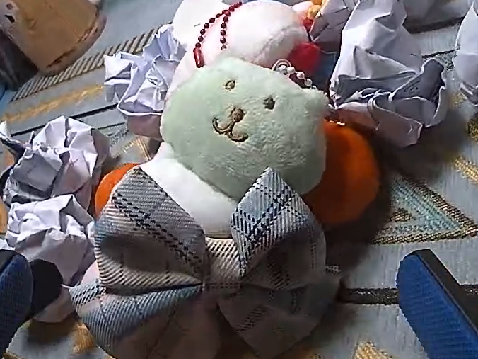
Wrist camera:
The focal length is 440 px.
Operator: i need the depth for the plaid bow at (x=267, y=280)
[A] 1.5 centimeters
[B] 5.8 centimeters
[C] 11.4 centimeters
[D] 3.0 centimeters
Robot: C
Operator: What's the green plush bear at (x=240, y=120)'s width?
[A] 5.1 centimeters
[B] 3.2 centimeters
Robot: A
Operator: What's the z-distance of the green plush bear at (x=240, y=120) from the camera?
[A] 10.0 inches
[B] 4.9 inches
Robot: B
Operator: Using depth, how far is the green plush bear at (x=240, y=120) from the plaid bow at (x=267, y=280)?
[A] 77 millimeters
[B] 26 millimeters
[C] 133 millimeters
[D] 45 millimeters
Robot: D
